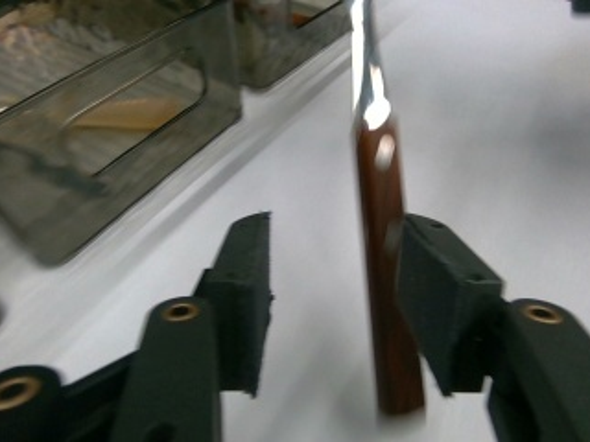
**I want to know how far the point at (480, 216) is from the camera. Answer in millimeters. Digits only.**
210

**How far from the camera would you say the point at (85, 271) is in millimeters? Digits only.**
188

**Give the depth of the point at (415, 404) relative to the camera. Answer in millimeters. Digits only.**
122

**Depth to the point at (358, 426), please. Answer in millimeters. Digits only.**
145

